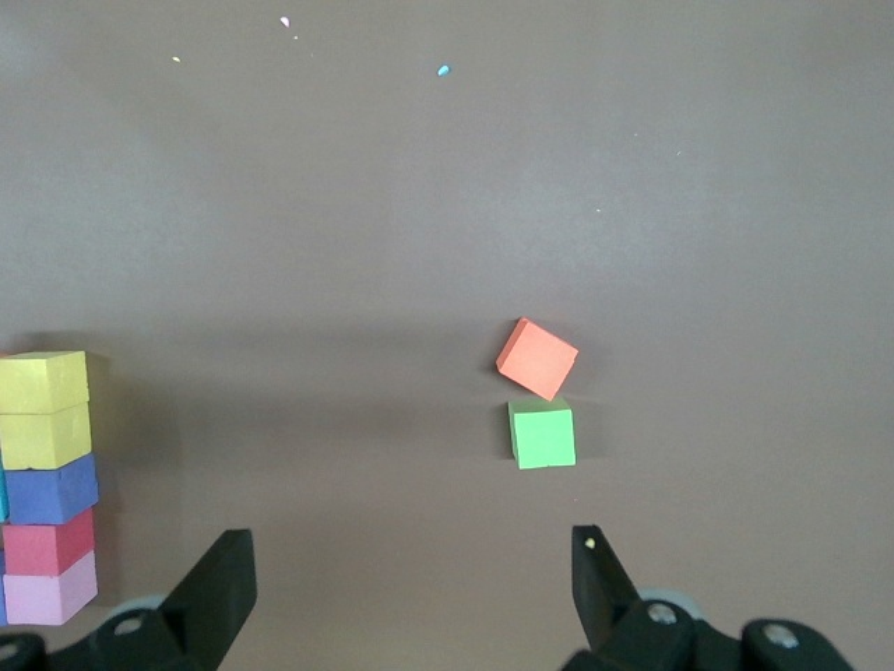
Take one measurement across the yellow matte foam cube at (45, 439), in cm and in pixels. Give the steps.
Real span: about 5.8 cm
Edges: (42, 415), (49, 468)
Span in the image = sqrt((49 - 42)^2 + (468 - 415)^2) = 53 px
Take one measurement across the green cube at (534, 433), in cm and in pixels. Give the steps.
Real span: about 6.2 cm
Edges: (512, 435), (573, 430)
Span in the image = sqrt((573 - 512)^2 + (435 - 430)^2) = 61 px
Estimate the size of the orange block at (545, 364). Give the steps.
Real span: about 6.7 cm
Edges: (508, 342), (566, 376)
Span in the image = sqrt((566 - 508)^2 + (376 - 342)^2) = 67 px
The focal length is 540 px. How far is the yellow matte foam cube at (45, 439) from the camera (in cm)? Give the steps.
Depth = focal length * real span / span in the image = 540 * 5.8 / 53 = 59.1 cm
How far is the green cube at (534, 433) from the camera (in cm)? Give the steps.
Depth = focal length * real span / span in the image = 540 * 6.2 / 61 = 54.9 cm
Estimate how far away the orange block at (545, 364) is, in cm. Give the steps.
Depth = focal length * real span / span in the image = 540 * 6.7 / 67 = 54.0 cm
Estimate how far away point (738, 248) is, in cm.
57.6
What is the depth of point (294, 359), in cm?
61.4
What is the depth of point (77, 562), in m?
0.621
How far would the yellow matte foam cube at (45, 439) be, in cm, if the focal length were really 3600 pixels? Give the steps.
Depth = focal length * real span / span in the image = 3600 * 5.8 / 53 = 394.0 cm
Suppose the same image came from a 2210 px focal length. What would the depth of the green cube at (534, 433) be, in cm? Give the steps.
Depth = focal length * real span / span in the image = 2210 * 6.2 / 61 = 224.6 cm
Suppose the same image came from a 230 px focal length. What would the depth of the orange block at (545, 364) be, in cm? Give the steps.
Depth = focal length * real span / span in the image = 230 * 6.7 / 67 = 23.0 cm
